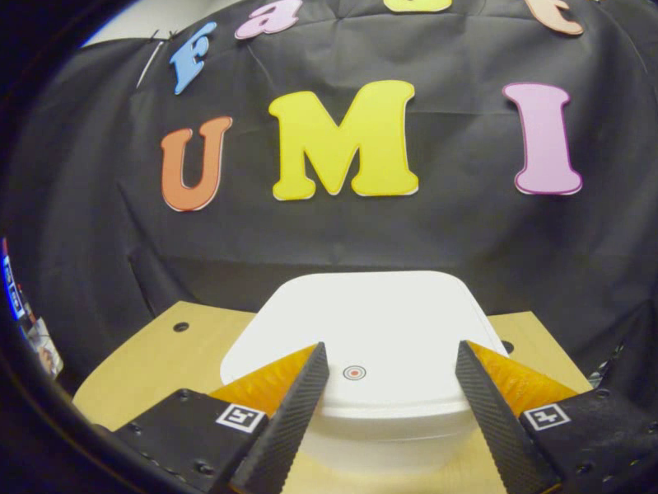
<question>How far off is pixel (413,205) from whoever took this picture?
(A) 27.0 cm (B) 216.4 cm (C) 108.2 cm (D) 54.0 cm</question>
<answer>D</answer>
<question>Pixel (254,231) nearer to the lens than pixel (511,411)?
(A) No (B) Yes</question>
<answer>A</answer>
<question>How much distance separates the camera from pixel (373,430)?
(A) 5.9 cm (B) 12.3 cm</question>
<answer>B</answer>
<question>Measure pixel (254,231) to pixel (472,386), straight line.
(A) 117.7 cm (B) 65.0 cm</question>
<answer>B</answer>
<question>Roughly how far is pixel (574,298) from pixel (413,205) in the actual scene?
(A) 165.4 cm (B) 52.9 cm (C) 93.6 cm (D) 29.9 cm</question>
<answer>B</answer>
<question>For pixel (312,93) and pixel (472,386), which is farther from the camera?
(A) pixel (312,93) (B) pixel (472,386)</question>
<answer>A</answer>
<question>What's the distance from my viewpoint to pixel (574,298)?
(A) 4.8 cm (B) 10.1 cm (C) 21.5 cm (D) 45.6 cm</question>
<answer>D</answer>
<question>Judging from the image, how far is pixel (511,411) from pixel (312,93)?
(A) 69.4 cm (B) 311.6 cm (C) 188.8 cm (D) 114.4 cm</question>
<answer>A</answer>
